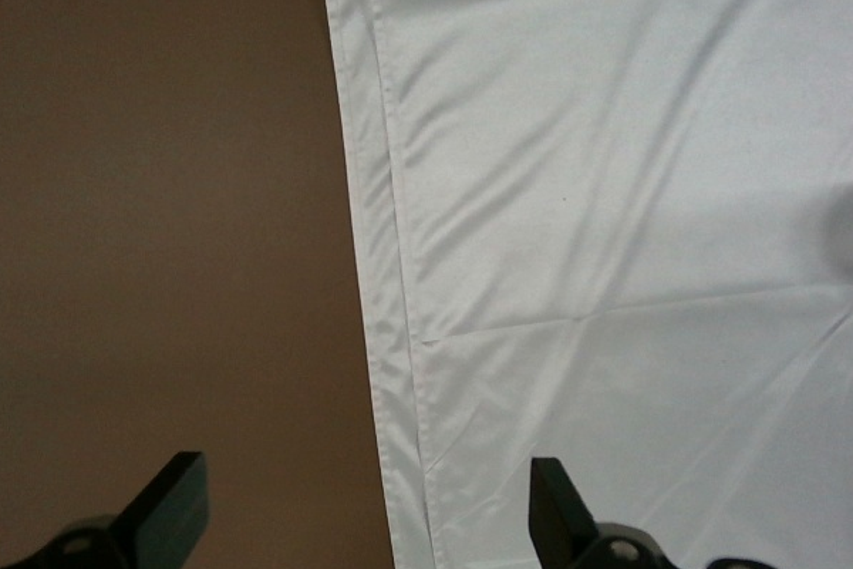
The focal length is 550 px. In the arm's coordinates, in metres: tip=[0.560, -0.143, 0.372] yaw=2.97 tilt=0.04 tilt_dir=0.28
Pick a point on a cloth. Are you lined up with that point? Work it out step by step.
Cloth: pixel (600, 125)
Spot straight below the gripper: (408, 296)
Gap right in the picture ≈ 0.183 m
Gap up in the picture ≈ 0.158 m
Picture right, in the arm's axes = (cos(yaw), sin(yaw)) = (cos(2.97), sin(2.97)) = (-0.985, 0.171)
Picture up, in the arm's axes = (-sin(yaw), cos(yaw)) = (-0.171, -0.985)
Move = gap right × picture right + gap up × picture up = 0.183 × (-0.985, 0.171) + 0.158 × (-0.171, -0.985) = (-0.207, -0.124) m
Target = tip + move = (0.560, -0.143) + (-0.207, -0.124) = (0.353, -0.267) m
Distance to move = √((-0.207)² + (-0.124)²) = 0.241 m
Lined up (within 0.02 m)? 0.241 ≥ 0.02, so no
